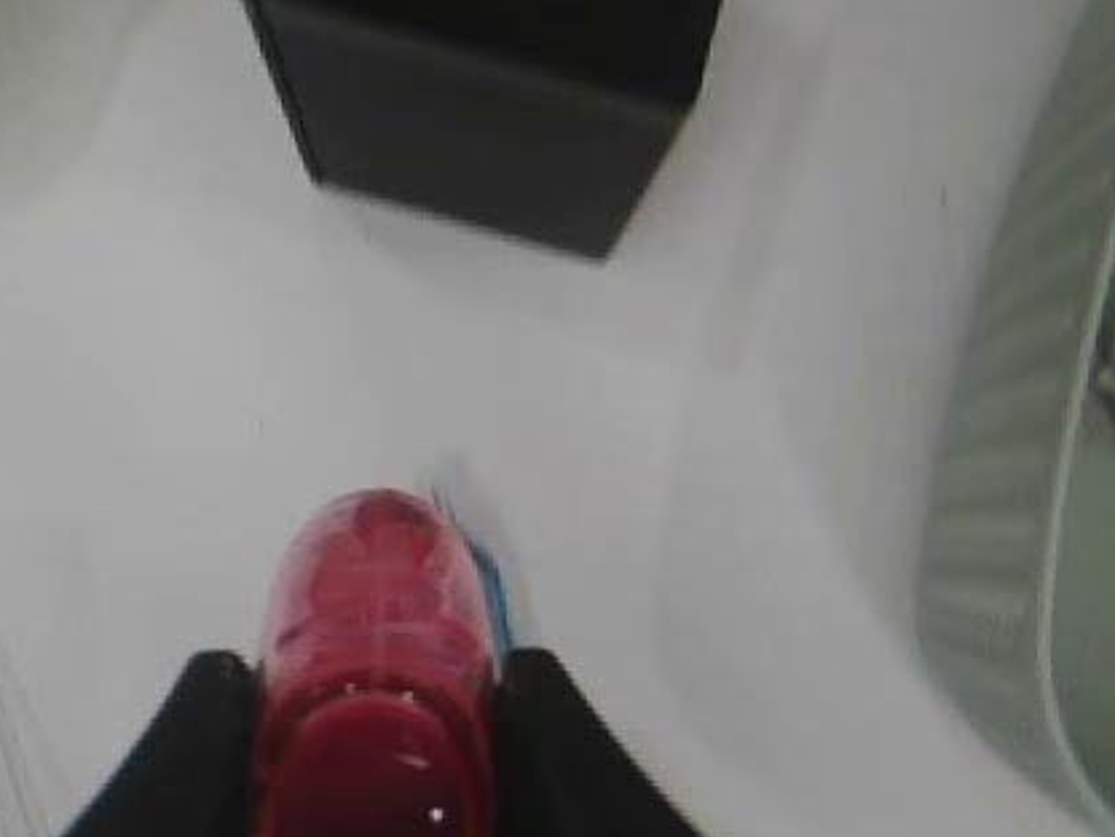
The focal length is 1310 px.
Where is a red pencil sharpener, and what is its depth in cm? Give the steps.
Position in the image: (371, 760)
Edges: (259, 729), (490, 737)
Apparent size = √((490 - 259)² + (737 - 729)²) = 231 px
Actual size ≈ 1.9 cm
Depth = focal length · actual size / apparent size = 1310 · 1.9 / 231 = 10.8 cm
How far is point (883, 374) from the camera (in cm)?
29.6
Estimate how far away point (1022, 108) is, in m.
0.299
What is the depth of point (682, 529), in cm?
29.5
